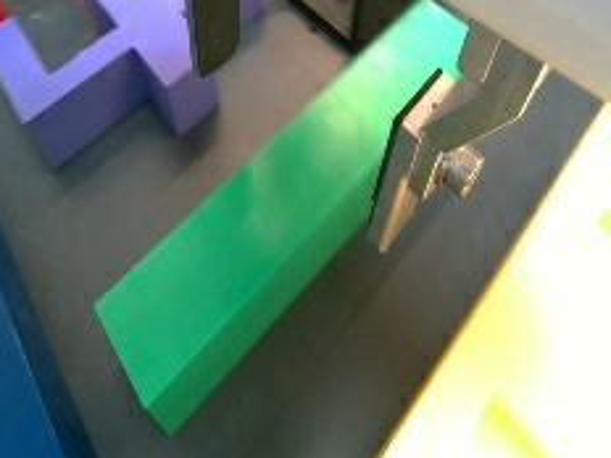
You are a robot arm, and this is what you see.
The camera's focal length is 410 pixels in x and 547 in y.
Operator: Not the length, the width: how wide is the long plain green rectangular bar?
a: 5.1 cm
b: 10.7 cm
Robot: a: 5.1 cm
